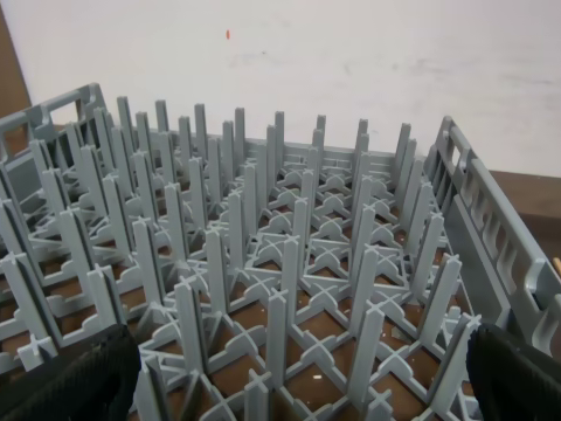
depth to the spot at (415, 35): 20.0 inches.
the spot at (13, 66) or the spot at (339, 233) farther away: The spot at (13, 66).
depth excess of the spot at (476, 137) over the spot at (85, 311): 9.4 inches.
front-most of the spot at (132, 54), the spot at (437, 147): The spot at (437, 147).
straight-line distance the spot at (132, 54) to the spot at (13, 66): 7.8 inches.
estimated 3D distance, the spot at (339, 233) to the spot at (415, 35): 12.1 inches.
